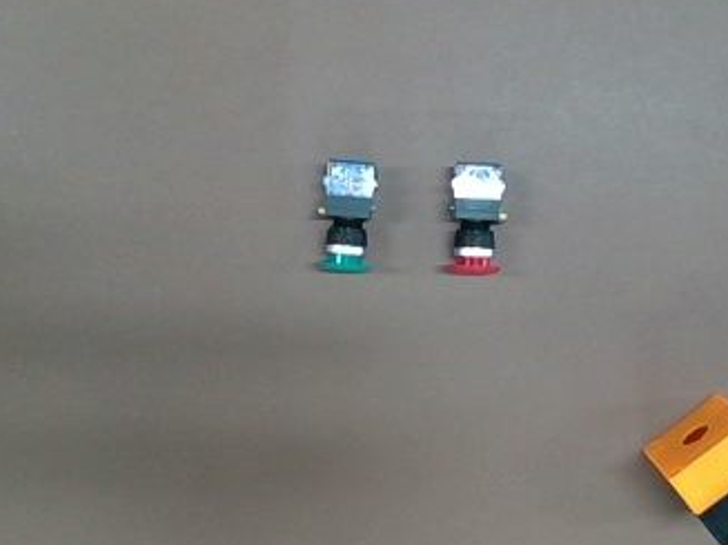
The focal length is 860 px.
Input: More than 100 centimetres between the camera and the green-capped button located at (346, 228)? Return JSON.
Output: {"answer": false}
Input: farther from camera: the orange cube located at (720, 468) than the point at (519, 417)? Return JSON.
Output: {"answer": false}
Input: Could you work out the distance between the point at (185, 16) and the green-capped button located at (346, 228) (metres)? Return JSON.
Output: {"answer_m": 0.190}
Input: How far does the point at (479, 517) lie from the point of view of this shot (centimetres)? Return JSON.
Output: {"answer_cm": 66.1}
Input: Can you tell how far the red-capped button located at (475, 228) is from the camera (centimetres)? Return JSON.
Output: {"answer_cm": 61.6}
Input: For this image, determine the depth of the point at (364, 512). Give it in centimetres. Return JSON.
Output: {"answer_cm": 66.7}
